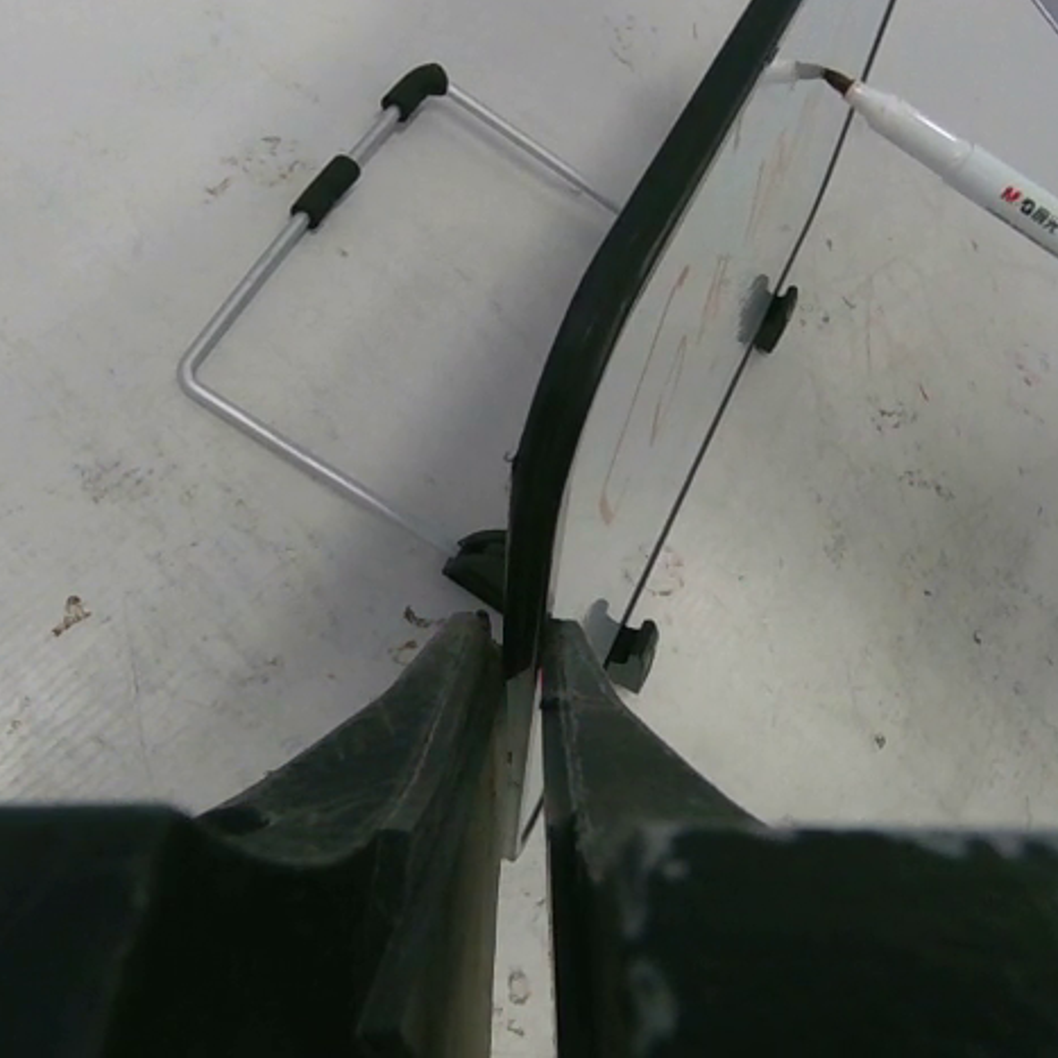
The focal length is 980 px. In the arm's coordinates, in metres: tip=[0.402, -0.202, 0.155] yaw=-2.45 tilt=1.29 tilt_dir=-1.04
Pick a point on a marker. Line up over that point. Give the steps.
Marker: pixel (975, 173)
Going straight down, the gripper lands at: (287, 749)
Offset right in the picture ~ 0.100 m
Offset up in the picture ~ 0.112 m
Picture right, in the arm's axes = (cos(yaw), sin(yaw)) = (cos(-2.45), sin(-2.45)) = (-0.770, -0.638)
Picture up, in the arm's axes = (-sin(yaw), cos(yaw)) = (0.638, -0.770)
Move = offset right * picture right + offset up * picture up = 0.100 * (-0.770, -0.638) + 0.112 * (0.638, -0.770) = (-0.006, -0.150) m
New position = tip + move = (0.402, -0.202) + (-0.006, -0.150) = (0.396, -0.352) m
Distance to move = sqrt((-0.006)**2 + (-0.150)**2) = 0.150 m
Lined up already (within 0.02 m)? 0.150 >= 0.02, so no
